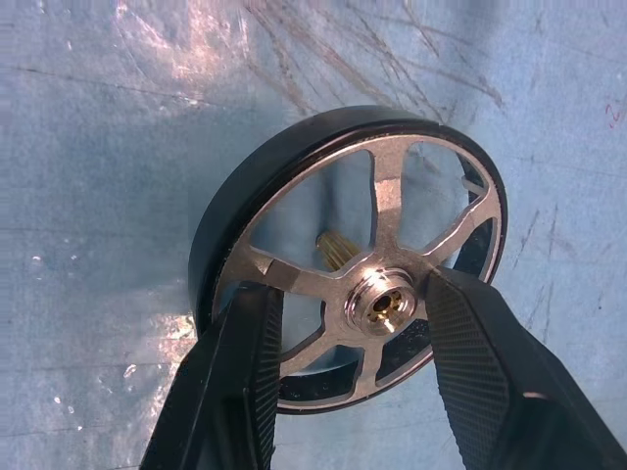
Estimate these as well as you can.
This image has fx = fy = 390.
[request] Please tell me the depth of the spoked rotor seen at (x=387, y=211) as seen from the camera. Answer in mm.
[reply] roughly 87 millimetres
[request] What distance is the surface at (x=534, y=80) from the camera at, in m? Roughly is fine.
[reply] roughly 0.14 metres
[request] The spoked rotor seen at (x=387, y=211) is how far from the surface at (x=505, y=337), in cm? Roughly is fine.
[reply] roughly 3 centimetres
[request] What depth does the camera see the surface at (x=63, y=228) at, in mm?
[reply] roughly 98 millimetres
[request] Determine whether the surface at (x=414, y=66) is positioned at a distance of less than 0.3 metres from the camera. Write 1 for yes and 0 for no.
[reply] 1
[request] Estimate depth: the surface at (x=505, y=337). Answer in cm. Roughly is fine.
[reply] roughly 7 centimetres
